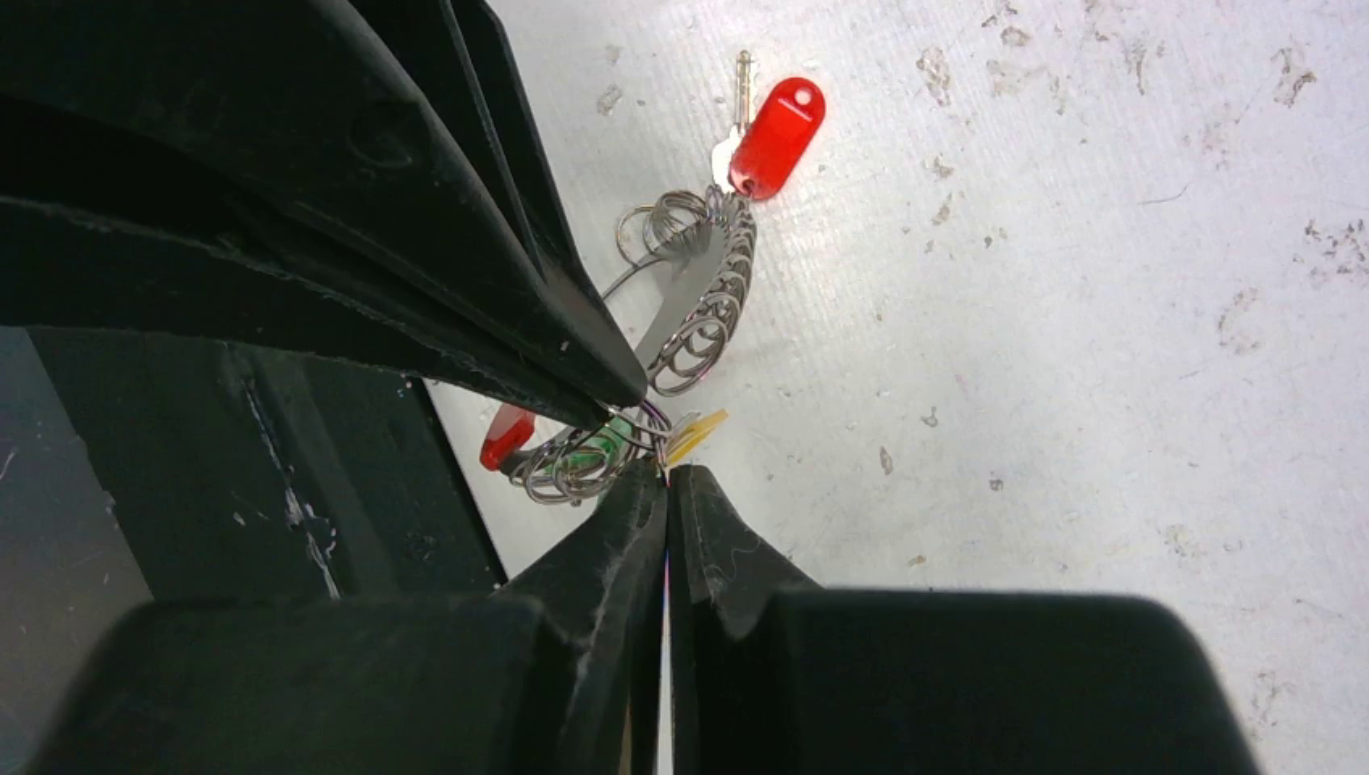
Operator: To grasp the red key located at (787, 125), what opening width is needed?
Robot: 2.1 centimetres
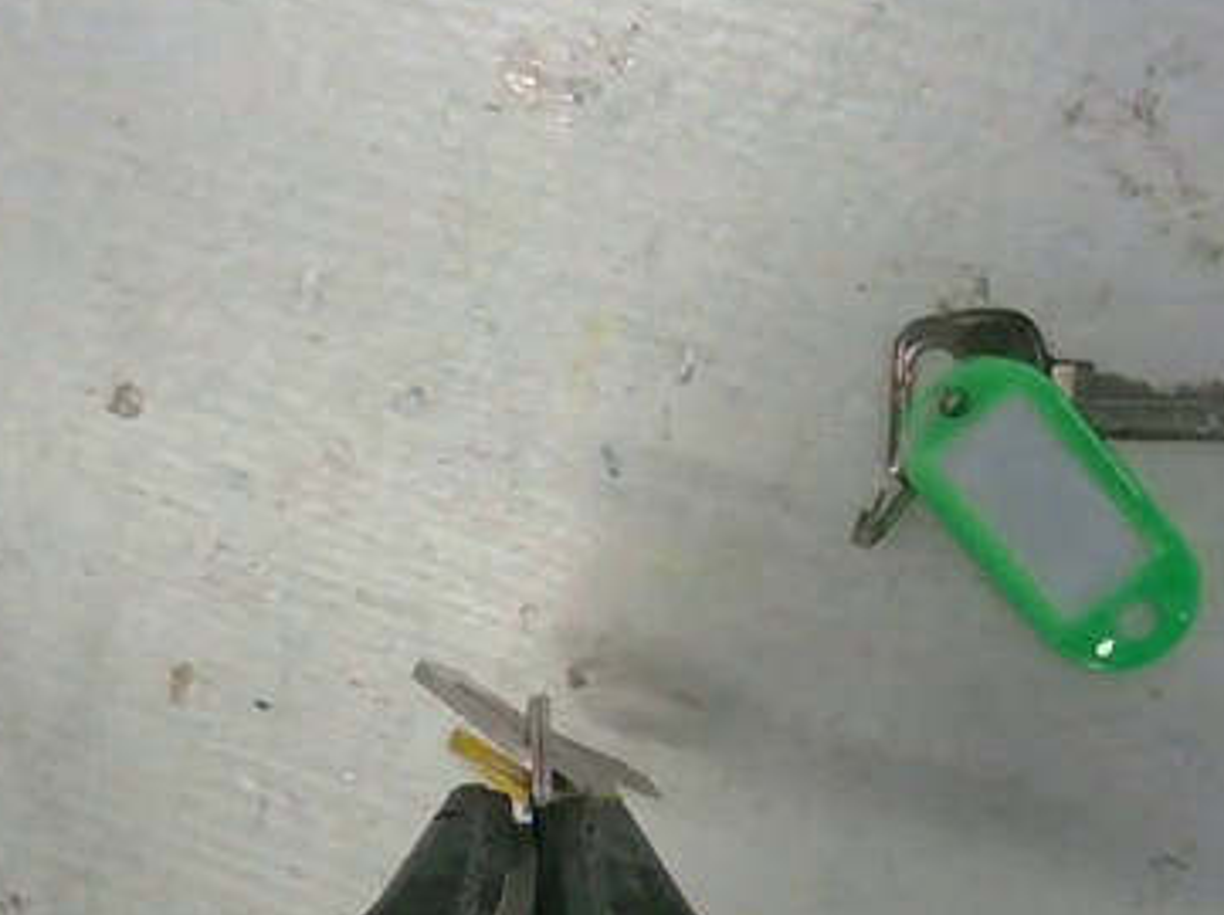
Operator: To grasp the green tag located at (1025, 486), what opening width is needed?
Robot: 2.2 centimetres
